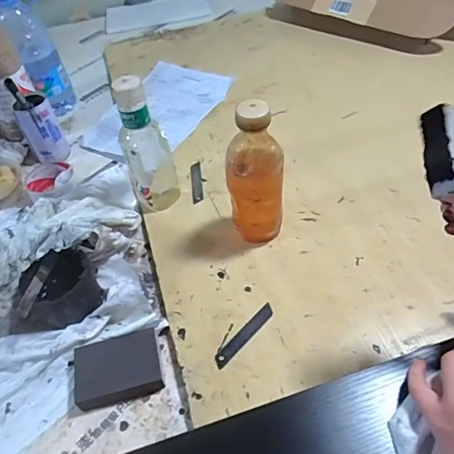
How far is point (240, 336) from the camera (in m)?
0.535
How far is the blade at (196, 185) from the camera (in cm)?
73.8
